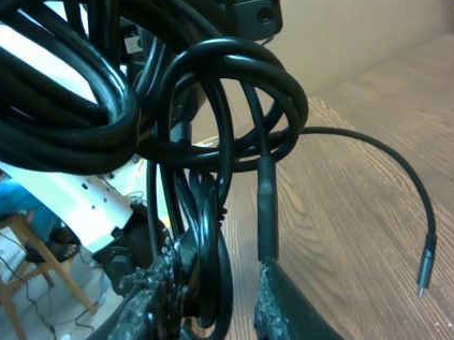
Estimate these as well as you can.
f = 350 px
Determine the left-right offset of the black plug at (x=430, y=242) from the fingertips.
Something like 23.9 centimeters right.
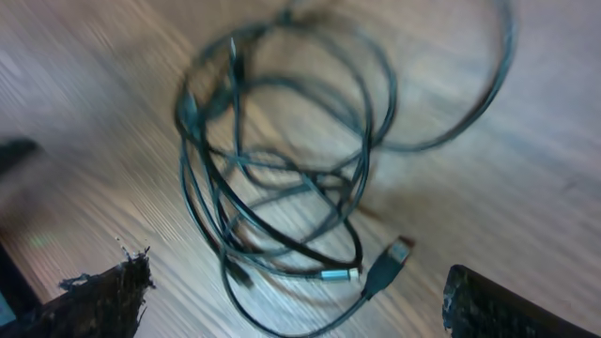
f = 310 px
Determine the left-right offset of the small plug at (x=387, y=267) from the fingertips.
Something like 6.3 centimeters right.
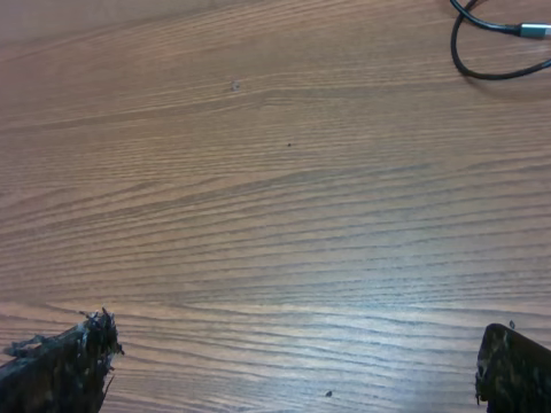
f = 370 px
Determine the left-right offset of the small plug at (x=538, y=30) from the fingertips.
Something like 22.5 centimeters right.
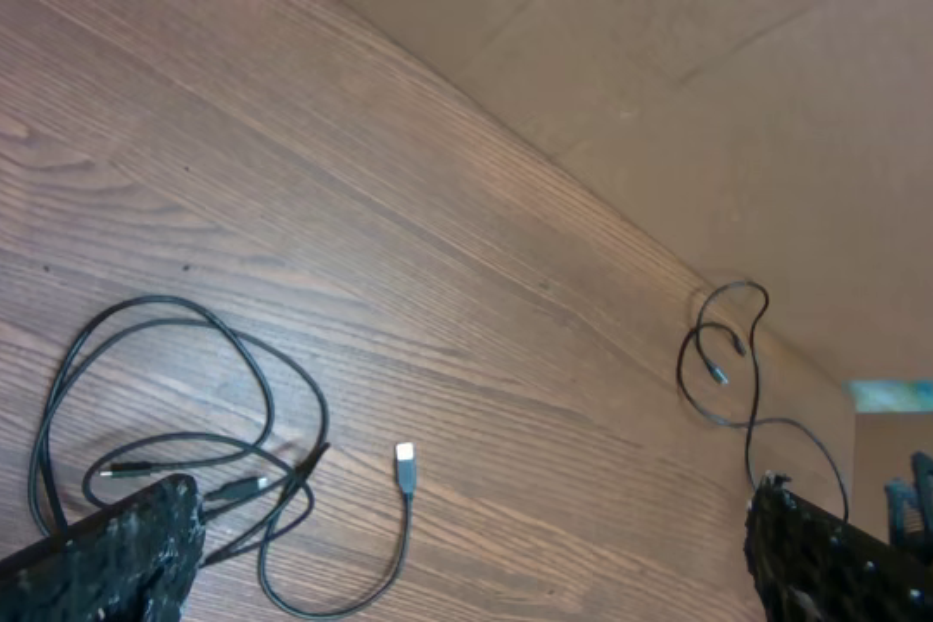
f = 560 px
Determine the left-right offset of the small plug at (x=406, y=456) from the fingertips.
Something like 6.7 centimeters left.
